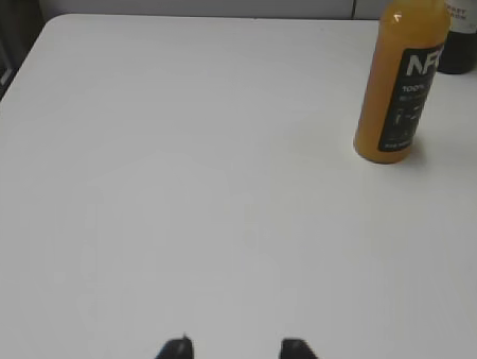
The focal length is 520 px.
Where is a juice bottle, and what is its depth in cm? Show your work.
Location: (403, 84)
Edges: (369, 72), (430, 86)
Apparent size = √((430 - 369)² + (86 - 72)²) = 63 px
Physical size ≈ 5.2 cm
Depth = focal length × physical size / apparent size = 520 × 5.2 / 63 = 42.9 cm
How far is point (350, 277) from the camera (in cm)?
41.6
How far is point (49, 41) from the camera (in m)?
0.695
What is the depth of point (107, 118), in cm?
57.5
